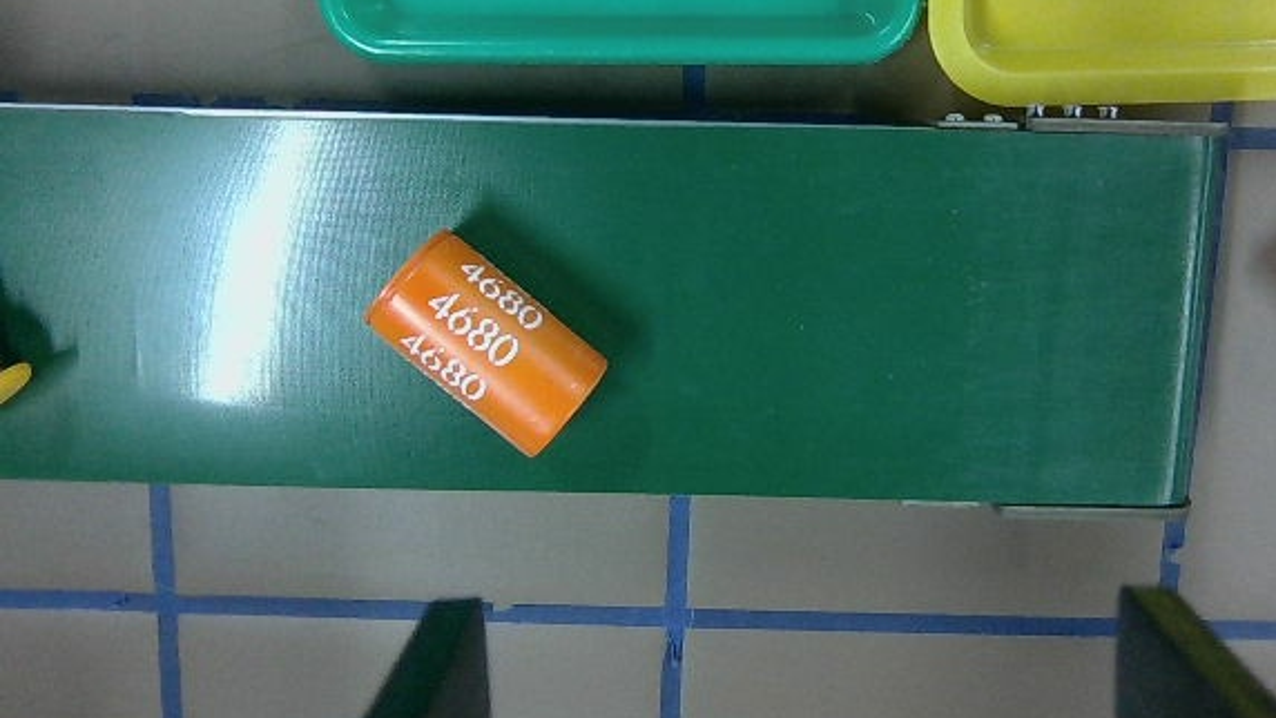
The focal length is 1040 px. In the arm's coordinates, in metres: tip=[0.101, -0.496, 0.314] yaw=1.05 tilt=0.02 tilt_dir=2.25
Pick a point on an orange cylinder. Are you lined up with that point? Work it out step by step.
Orange cylinder: pixel (458, 319)
Spot straight below the gripper: (746, 331)
Error right in the picture ≈ -0.108 m
Error up in the picture ≈ 0.011 m
Picture right, in the arm's axes = (cos(yaw), sin(yaw)) = (cos(1.05), sin(1.05)) = (0.498, 0.867)
Picture up, in the arm's axes = (-sin(yaw), cos(yaw)) = (-0.867, 0.498)
Move = error right · picture right + error up · picture up = -0.108 · (0.498, 0.867) + 0.011 · (-0.867, 0.498) = (-0.063, -0.088) m
Target = tip + move = (0.101, -0.496) + (-0.063, -0.088) = (0.038, -0.584) m
Distance to move = √((-0.063)² + (-0.088)²) = 0.108 m
Lined up (within 0.02 m)? 0.108 ≥ 0.02, so no
